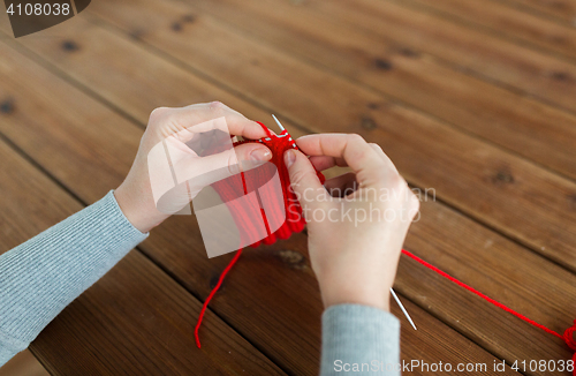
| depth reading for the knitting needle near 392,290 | 433mm |
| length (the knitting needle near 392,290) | 230mm |
